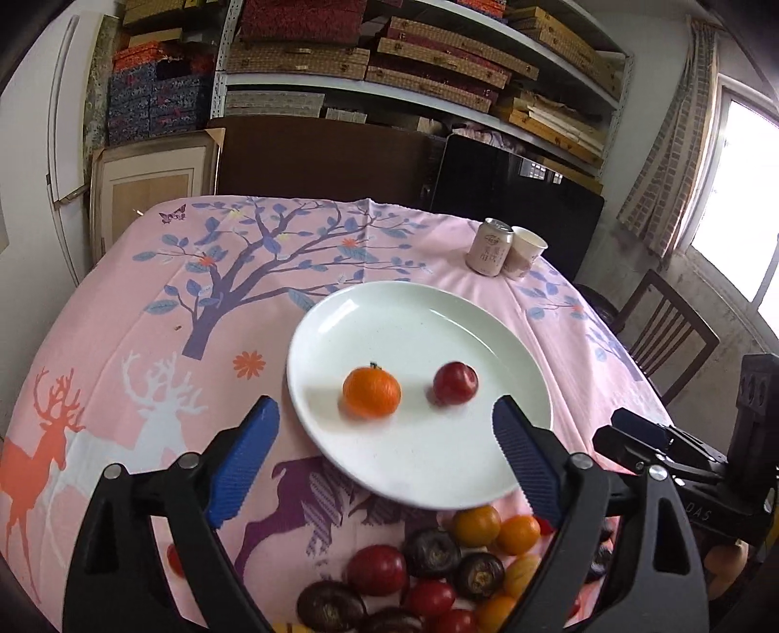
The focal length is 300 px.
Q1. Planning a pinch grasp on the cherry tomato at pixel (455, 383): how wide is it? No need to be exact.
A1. 4 centimeters

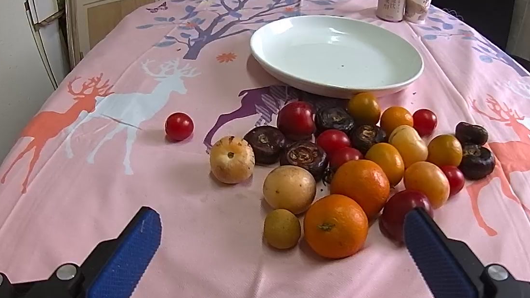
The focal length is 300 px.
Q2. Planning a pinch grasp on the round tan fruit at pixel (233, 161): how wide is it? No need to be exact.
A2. 4 centimeters

